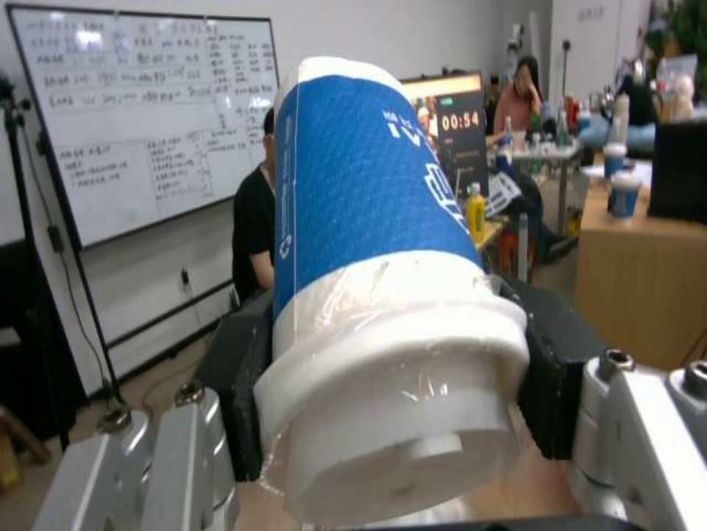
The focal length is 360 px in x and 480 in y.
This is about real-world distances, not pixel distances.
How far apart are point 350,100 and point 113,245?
2.49 meters

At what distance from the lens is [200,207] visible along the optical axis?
2.34m

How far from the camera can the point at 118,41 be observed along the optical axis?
76.12 inches

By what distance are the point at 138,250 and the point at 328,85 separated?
2.52m

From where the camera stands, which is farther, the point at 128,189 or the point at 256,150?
the point at 256,150

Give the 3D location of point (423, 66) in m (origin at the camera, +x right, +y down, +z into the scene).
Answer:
(0.791, -1.694, 4.020)

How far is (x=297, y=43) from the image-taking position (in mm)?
2791

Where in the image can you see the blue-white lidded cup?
[375, 295]

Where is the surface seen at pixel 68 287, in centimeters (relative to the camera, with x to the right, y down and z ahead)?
(-158.2, 8.3, 197.4)

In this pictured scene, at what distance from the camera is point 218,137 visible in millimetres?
2389

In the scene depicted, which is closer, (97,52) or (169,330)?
(97,52)

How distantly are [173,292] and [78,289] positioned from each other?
550 millimetres

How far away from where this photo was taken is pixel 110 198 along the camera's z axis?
1971 mm

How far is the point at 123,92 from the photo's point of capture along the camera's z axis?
1970 millimetres

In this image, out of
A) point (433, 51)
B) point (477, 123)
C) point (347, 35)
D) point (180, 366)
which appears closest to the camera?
point (477, 123)

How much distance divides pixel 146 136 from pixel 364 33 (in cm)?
208.5

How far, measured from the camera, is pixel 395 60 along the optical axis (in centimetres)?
366.0

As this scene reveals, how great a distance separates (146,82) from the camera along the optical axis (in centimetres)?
204.7
